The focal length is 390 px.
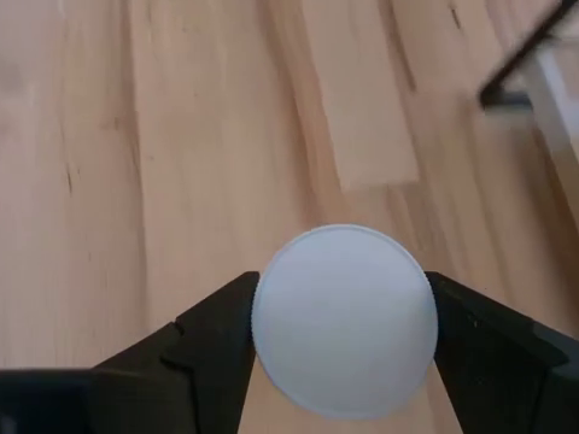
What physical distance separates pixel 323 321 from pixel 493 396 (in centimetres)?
3.7

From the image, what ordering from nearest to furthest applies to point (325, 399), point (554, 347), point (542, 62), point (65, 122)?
point (554, 347), point (325, 399), point (542, 62), point (65, 122)

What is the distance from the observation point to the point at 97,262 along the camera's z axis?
0.172 m

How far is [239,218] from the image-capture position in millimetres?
182

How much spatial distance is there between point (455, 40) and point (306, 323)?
0.205 metres

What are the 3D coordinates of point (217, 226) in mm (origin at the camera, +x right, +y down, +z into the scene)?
(-32, 4, 180)

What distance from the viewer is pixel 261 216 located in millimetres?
183

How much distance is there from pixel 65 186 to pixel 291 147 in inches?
4.10

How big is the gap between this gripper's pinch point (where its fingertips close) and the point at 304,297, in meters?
0.021

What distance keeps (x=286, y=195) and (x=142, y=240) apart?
0.220 ft

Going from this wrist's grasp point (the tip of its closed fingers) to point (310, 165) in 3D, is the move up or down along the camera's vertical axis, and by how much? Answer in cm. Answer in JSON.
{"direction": "up", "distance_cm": 4.4}

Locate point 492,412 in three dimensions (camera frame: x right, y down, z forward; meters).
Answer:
(0.038, 0.037, 0.071)

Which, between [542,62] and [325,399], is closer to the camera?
[325,399]

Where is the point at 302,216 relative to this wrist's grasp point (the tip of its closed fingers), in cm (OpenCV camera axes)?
(-1.0, -2.0, 7.6)

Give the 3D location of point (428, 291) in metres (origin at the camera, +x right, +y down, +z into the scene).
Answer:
(0.034, 0.018, 0.093)

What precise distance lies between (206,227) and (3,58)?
0.433ft

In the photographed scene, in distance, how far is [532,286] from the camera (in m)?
0.181

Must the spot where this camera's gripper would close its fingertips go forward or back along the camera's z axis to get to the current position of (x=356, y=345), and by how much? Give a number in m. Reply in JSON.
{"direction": "back", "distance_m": 0.020}

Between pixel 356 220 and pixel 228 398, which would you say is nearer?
pixel 228 398

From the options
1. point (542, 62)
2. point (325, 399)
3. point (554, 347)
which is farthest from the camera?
point (542, 62)

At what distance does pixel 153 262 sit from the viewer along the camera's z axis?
0.173m

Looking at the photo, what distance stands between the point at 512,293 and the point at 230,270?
0.132 m

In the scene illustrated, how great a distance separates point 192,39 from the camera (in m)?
0.208

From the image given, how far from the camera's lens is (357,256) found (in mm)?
95

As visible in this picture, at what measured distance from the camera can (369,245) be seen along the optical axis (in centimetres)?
9.5

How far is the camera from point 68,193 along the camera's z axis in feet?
0.589

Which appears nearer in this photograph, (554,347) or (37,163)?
(554,347)
